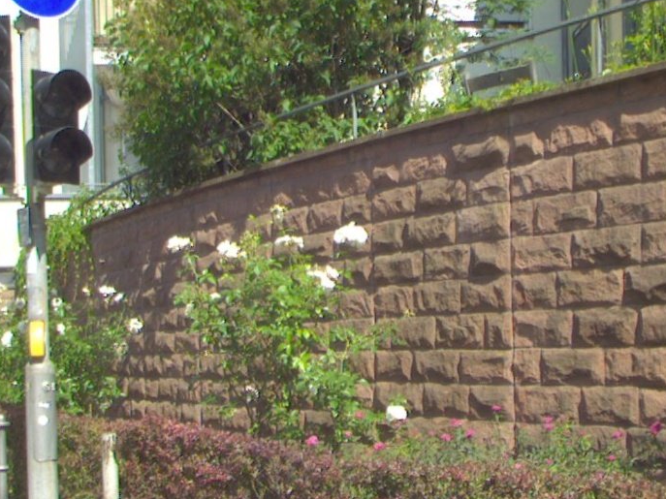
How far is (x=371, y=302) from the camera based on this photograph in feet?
18.6

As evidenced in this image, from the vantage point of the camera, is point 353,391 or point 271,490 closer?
point 271,490

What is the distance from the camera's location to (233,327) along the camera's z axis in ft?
17.4

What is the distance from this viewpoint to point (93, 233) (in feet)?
30.0

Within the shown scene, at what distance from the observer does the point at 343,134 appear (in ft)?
21.8

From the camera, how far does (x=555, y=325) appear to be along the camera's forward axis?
468 cm

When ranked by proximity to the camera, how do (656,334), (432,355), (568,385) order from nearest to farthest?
(656,334) < (568,385) < (432,355)

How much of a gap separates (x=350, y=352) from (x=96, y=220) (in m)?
5.37

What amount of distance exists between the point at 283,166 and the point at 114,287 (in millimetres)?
2917

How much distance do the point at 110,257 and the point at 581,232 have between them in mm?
5202

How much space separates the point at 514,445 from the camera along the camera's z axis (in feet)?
15.7

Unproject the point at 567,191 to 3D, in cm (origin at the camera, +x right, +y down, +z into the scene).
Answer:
(114, -26, 471)

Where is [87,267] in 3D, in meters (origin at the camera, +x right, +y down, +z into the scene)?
(-2.39, 0.17, 9.27)

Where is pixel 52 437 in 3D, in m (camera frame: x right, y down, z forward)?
(-1.51, 0.97, 5.03)

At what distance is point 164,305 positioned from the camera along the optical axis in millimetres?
7653

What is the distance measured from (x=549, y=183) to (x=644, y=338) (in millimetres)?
873

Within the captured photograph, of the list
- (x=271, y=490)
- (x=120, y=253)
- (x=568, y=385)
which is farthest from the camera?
(x=120, y=253)

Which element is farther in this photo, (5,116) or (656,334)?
(5,116)

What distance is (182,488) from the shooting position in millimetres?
4247

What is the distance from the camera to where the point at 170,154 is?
25.8 ft

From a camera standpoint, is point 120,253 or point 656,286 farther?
point 120,253

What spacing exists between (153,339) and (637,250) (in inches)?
178

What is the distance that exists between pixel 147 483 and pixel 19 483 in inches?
69.0
